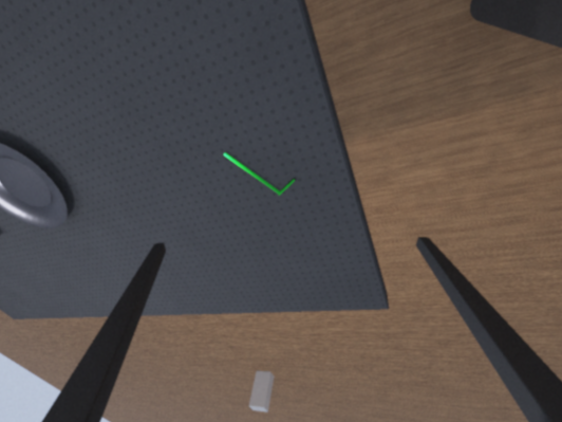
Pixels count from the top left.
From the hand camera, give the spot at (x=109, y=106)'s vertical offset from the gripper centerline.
Measured in the wrist cam image, the spot at (x=109, y=106)'s vertical distance from the end effector's aim line is 2 millimetres up.
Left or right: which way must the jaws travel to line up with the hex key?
Relative to the end effector, the hex key falls on the left.
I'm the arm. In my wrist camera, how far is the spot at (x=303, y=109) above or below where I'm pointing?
In the wrist view, the vertical jog that puts the tool tip in line with the spot at (x=303, y=109) is 11 millimetres up.
